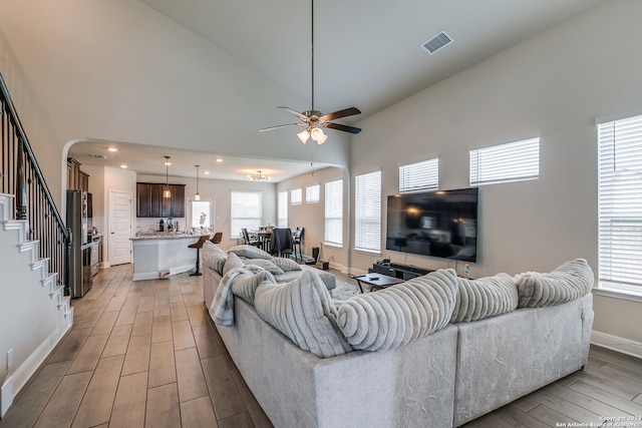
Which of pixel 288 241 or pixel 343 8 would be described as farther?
pixel 288 241

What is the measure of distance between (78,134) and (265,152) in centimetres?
266

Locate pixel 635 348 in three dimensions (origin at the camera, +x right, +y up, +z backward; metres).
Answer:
(3.07, -1.31, -2.71)

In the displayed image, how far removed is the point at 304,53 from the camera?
4520 millimetres

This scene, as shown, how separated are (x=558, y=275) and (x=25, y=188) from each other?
471 centimetres

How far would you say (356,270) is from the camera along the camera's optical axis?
6.34m

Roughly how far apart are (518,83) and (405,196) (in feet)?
7.17

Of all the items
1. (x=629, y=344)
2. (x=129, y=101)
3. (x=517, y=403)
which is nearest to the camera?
(x=517, y=403)

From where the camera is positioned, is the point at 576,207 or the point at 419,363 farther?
the point at 576,207

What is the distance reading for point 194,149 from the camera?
180 inches

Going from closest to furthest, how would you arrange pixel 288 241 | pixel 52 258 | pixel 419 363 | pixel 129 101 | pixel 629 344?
pixel 419 363
pixel 629 344
pixel 52 258
pixel 129 101
pixel 288 241

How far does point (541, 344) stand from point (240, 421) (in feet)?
7.14

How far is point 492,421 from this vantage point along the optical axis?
5.97 ft

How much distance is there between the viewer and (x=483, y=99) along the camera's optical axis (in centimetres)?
392

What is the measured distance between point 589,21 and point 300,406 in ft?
14.8

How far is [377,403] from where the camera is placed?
1373 mm

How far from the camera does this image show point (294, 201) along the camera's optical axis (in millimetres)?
9602

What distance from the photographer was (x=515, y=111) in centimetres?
358

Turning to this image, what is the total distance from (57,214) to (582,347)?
18.5 ft

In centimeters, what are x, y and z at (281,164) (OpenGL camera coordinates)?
(-103, 128, -726)

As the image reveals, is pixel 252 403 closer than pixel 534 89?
Yes

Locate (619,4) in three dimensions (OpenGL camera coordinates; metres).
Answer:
(2.98, 2.09, -2.78)

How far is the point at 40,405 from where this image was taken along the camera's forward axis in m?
1.97
